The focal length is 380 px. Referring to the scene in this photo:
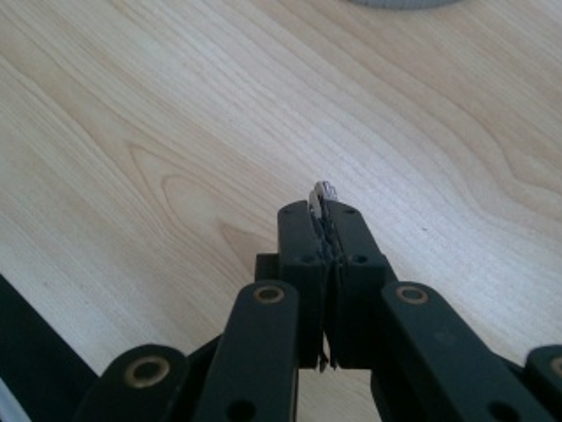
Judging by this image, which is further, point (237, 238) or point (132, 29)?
point (132, 29)

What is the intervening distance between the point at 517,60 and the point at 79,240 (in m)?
0.26

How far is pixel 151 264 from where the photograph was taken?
206 millimetres

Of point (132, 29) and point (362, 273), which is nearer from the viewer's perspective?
point (362, 273)

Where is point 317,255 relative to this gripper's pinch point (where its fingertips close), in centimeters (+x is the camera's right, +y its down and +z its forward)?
(-0.2, 0.3, -2.8)

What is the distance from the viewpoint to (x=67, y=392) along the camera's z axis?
7.87 inches

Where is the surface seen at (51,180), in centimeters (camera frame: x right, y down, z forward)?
(-13.1, -1.8, 21.7)

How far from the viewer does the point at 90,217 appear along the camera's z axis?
213 mm

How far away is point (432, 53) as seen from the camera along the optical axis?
0.21 metres

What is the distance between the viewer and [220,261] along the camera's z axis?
204 millimetres

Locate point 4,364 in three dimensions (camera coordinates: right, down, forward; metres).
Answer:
(-0.148, 0.082, 0.204)

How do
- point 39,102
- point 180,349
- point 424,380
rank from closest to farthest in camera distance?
1. point 424,380
2. point 180,349
3. point 39,102

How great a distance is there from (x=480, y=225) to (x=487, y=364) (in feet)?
0.54

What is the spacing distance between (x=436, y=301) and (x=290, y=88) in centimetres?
17.2

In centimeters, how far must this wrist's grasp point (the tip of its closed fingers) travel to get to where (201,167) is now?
11.8

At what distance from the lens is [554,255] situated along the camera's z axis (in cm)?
19.4

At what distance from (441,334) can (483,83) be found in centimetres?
19.6

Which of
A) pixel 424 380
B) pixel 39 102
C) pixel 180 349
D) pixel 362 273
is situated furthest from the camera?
pixel 39 102

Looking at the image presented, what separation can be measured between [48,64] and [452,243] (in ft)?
0.83

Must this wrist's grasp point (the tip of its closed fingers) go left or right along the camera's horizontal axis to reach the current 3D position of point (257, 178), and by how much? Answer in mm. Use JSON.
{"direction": "left", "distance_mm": 23}

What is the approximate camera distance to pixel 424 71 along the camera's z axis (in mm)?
213

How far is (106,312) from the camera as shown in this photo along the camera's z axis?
0.20 m

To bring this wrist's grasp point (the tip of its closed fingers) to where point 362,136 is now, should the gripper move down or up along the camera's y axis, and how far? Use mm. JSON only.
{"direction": "up", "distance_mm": 47}

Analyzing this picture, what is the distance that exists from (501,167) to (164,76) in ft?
0.64

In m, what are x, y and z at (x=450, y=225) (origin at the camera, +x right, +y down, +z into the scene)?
(0.089, 0.008, 0.199)

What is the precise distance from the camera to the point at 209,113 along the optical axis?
0.22 meters

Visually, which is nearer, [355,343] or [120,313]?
[355,343]
